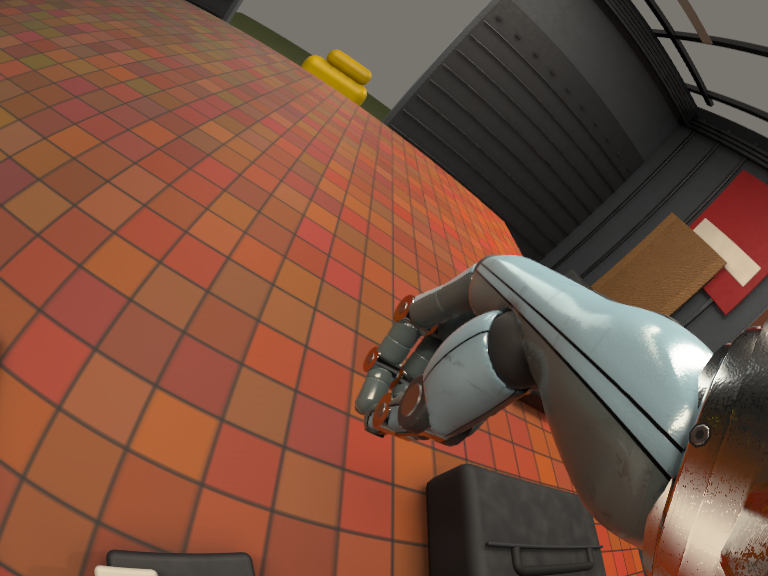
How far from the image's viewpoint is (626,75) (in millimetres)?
3709

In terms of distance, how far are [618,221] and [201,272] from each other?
5.49 metres

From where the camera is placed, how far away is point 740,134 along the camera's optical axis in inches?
115.75

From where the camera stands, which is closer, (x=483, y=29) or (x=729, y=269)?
(x=729, y=269)

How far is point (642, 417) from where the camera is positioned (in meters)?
0.05

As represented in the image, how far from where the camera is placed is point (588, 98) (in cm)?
398.9

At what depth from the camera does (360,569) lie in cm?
32.7

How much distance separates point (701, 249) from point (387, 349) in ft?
14.95

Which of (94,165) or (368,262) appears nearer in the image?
(94,165)

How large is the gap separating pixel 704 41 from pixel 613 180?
8.570 ft

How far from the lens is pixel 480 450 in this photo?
607 mm

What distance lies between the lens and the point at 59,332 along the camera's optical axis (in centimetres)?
27.7

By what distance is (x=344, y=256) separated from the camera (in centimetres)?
74.5

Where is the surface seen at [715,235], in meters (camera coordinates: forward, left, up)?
(2.941, -3.751, 0.594)

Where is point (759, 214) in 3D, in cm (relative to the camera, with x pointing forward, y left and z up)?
(246.3, -411.4, 80.5)

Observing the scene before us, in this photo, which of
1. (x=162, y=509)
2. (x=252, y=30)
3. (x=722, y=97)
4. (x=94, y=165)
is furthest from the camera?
(x=252, y=30)

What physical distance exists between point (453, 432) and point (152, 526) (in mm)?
301

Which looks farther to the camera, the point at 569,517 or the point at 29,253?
the point at 569,517

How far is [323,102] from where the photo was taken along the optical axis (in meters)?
1.49

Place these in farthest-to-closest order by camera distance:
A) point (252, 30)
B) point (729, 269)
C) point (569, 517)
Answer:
point (252, 30), point (729, 269), point (569, 517)

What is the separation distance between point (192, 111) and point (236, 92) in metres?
0.30

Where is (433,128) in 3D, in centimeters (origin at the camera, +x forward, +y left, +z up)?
(442.0, -63.9, 205.9)

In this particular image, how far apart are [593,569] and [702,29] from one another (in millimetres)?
4909
